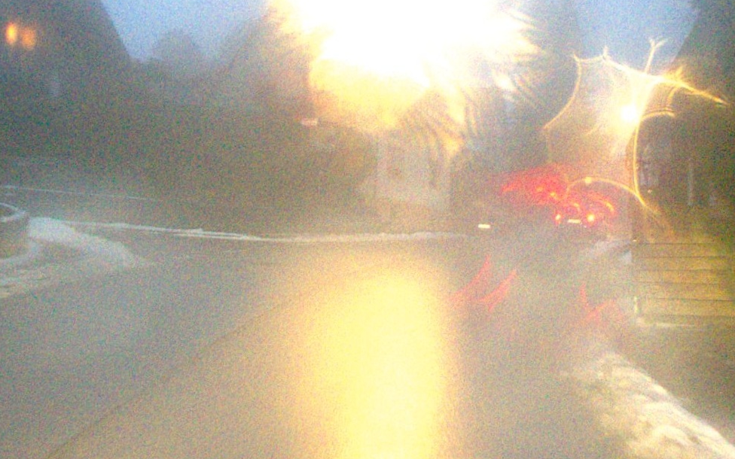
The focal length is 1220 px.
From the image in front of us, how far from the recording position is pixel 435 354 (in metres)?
12.0

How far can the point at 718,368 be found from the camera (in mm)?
10911

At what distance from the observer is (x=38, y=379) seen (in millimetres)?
9382

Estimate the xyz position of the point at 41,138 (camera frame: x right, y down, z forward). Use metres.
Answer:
(-10.10, -2.67, 37.55)

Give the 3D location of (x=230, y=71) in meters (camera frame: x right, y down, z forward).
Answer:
(-5.97, -6.60, 52.92)

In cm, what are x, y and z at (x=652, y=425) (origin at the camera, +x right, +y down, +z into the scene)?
(183, 119, 784)

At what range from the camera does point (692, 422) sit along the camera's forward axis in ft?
25.7

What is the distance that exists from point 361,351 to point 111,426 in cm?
438

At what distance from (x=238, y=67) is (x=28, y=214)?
31999 millimetres

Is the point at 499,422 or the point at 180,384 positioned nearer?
the point at 499,422

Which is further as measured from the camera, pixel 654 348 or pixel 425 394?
pixel 654 348

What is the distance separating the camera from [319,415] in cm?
841

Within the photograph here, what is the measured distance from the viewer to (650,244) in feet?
52.8

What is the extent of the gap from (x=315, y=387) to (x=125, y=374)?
161 centimetres

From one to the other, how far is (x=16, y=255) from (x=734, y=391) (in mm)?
14138

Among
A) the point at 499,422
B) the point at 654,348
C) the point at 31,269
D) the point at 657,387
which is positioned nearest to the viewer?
the point at 499,422

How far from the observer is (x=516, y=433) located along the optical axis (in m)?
7.94

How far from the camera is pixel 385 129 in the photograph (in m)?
51.1

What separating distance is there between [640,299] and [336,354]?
16.6 feet

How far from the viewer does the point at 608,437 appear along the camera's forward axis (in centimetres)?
796

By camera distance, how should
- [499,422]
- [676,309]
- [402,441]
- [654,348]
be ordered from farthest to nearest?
[676,309] > [654,348] > [499,422] > [402,441]

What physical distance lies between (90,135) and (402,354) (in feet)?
83.9

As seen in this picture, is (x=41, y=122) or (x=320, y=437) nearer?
(x=320, y=437)
